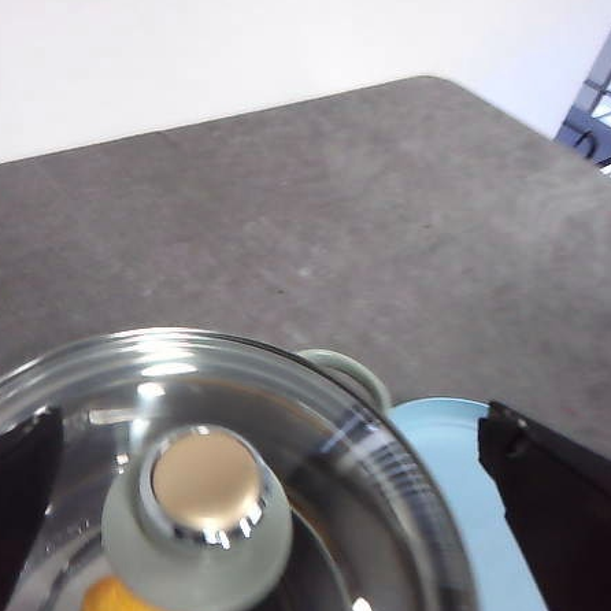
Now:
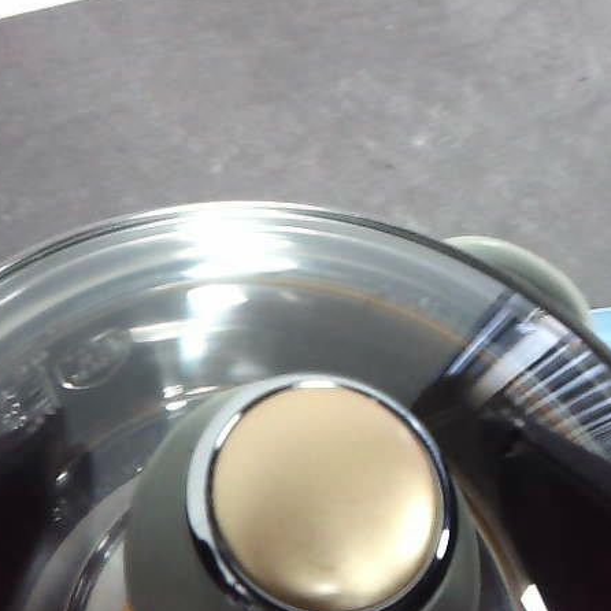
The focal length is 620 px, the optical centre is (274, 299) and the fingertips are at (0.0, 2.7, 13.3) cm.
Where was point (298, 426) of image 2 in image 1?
[197, 451]
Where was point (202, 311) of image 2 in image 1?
[144, 401]
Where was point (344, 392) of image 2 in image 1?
[222, 435]
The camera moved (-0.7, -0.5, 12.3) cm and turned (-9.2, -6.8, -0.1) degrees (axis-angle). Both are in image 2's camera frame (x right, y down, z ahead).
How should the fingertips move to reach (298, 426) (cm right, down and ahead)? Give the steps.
Match in image 1: (197, 451)
Lens distortion: small
Without the rotation = (197, 451) rotated by (9.2, 6.8, 0.1) degrees = (272, 348)
Parallax in y = 348 - 426 = -78 px
Pixels from centre = 348 - 299 = 49 px
Depth = (focal length × move down - pixels from centre × move ahead) / parallax = (620 × (-0.5) - 49 × 12.3) / (-78) = (-310 - 602.7) / (-78) = -912.7 / (-78) = 11.7 cm
Right of the camera = (x - centre x) × depth / focal length = (298 - 274) × 11.7 / 620 = 0.5 cm
Down from the camera = (y - centre y) × depth / focal length = (426 - 299) × 11.7 / 620 = 2.4 cm
Offset = (right, down, depth) - fingertips = (0.5, 2.4, 11.7) - (0.0, 2.7, 13.3) = (0.5, -0.3, -1.6) cm
Between the fingers? yes
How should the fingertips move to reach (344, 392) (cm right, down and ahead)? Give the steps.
Match in image 1: (222, 435)
Lens distortion: small
Without the rotation = (222, 435) rotated by (9.2, 6.8, 0.1) degrees = (296, 333)
Parallax in y = 333 - 392 = -59 px
Pixels from centre = 333 - 299 = 34 px
Depth = (focal length × move down - pixels from centre × move ahead) / parallax = (620 × (-0.5) - 34 × 12.3) / (-59) = (-310 - 418.2) / (-59) = -728.2 / (-59) = 12.3 cm
Right of the camera = (x - centre x) × depth / focal length = (344 - 274) × 12.3 / 620 = 1.4 cm
Down from the camera = (y - centre y) × depth / focal length = (392 - 299) × 12.3 / 620 = 1.8 cm
Offset = (right, down, depth) - fingertips = (1.4, 1.8, 12.3) - (0.0, 2.7, 13.3) = (1.4, -0.9, -1.0) cm
Between the fingers? maybe
